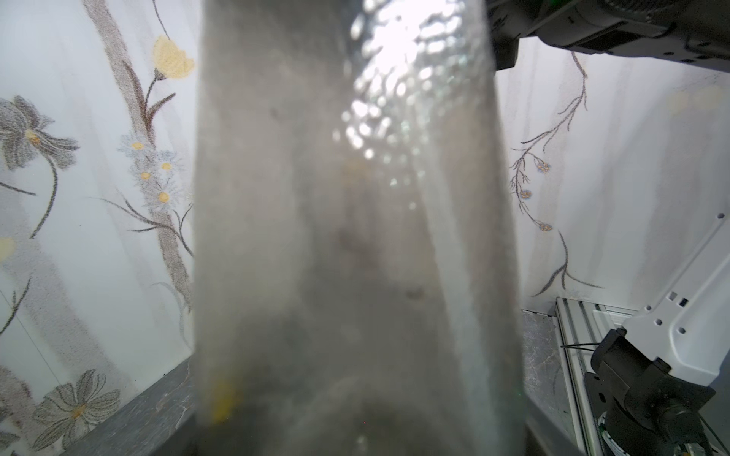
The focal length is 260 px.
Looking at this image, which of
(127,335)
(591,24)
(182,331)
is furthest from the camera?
(182,331)

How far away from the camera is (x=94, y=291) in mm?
449

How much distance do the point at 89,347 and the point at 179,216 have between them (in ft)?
0.848

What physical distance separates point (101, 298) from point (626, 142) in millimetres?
1034

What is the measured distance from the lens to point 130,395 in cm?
47.0

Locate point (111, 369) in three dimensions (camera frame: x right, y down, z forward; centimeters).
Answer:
(-48.4, 25.0, 47.2)

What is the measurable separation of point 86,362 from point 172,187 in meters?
0.326

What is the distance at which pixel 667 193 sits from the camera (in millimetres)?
506

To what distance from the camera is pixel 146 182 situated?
0.507 metres

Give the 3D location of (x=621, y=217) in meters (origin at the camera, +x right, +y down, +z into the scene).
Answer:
(0.533, -0.015, 0.542)

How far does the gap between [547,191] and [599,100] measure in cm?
18.4

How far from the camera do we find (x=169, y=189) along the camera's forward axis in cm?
54.4

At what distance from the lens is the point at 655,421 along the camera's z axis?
0.263 m

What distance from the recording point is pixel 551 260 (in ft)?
2.003

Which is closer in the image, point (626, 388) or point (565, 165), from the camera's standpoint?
point (626, 388)

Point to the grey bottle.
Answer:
[348,237]

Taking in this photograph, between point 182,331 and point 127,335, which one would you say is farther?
point 182,331

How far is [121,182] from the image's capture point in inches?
18.68
